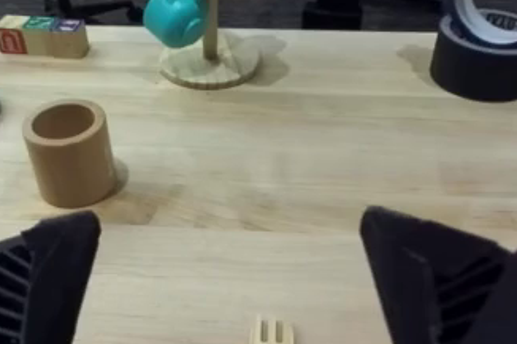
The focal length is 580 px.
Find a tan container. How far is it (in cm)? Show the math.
Pixel: (65, 130)
Opposite edges: (32, 161), (110, 146)
Size in pixels = sqrt((110 - 32)**2 + (161 - 146)**2) = 79 px
Physical size ~ 5.4 cm
Depth = focal length * physical size / size in pixels = 580 * 5.4 / 79 = 39.6 cm
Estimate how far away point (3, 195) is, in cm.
43.3
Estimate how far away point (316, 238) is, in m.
0.40
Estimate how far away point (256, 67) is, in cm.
56.4
